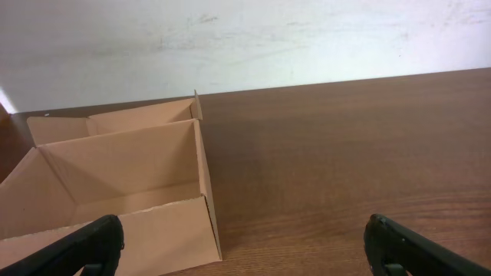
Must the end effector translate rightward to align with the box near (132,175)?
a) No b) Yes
a)
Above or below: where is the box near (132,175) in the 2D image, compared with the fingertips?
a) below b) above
b)
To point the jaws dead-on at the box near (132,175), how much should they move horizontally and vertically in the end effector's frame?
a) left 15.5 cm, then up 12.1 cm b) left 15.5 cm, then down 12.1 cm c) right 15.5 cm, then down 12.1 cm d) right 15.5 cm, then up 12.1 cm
b)
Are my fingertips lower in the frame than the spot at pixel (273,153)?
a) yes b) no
a)
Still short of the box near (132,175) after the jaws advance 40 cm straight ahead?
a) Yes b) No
b)
